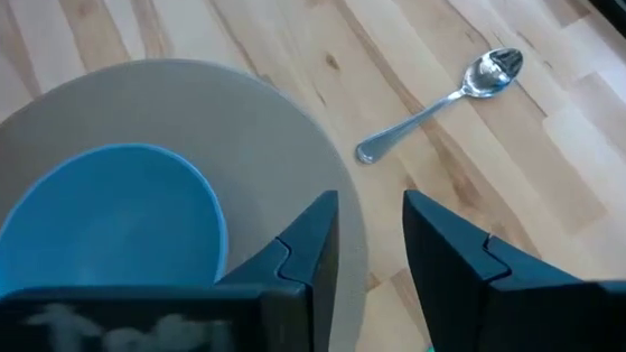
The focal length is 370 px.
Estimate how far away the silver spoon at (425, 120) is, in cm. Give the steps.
Real span ≈ 18.0 cm
Opposite edges: (365, 164), (520, 52)
Span in pixels = √((520 - 365)² + (164 - 52)²) = 191 px
Depth = focal length · real span / span in pixels = 370 · 18.0 / 191 = 34.9 cm
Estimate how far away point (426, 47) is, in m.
0.368
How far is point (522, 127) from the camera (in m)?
0.340
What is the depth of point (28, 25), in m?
0.374
